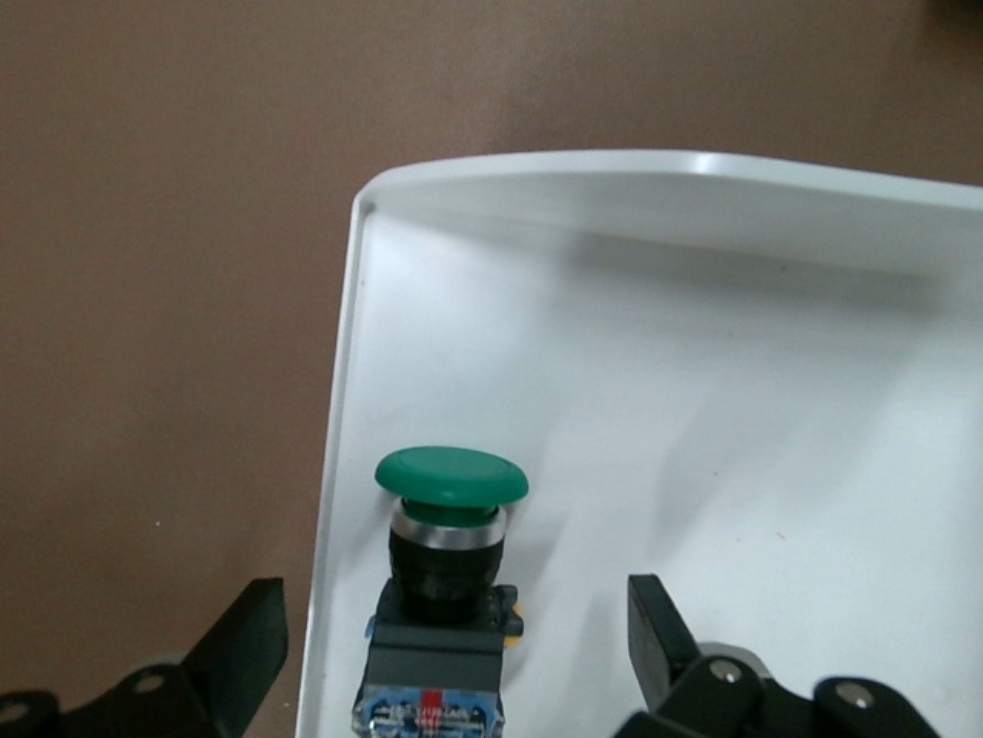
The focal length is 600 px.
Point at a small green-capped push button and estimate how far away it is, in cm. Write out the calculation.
Position in the image: (449, 485)
Edges: (376, 479), (526, 494)
Span in pixels = √((526 - 376)² + (494 - 479)²) = 151 px
True span ≈ 3.7 cm
Distance from the camera = focal length · true span / span in pixels = 600 · 3.7 / 151 = 14.7 cm
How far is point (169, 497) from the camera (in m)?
0.241
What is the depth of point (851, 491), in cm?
19.8
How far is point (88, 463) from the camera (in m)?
0.239
